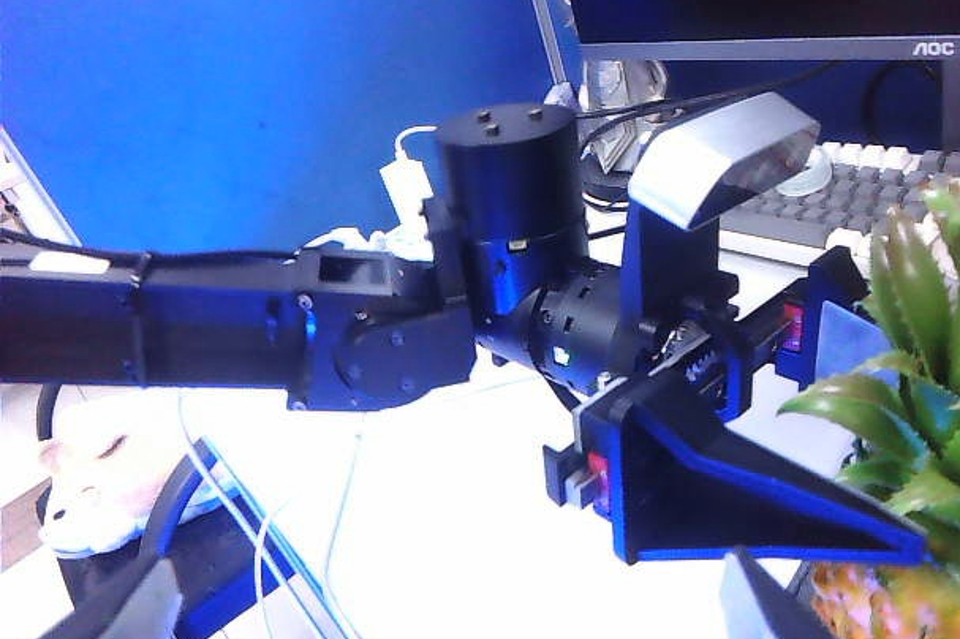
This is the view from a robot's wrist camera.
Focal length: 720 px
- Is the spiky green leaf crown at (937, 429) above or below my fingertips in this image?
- In the image, the spiky green leaf crown at (937, 429) is above the fingertips.
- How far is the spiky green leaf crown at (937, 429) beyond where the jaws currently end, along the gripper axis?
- About 9.9 centimeters, forward only.
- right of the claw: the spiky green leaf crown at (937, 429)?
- yep
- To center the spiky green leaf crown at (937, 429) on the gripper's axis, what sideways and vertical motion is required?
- Move 13.1 centimeters right and 6.7 centimeters down.
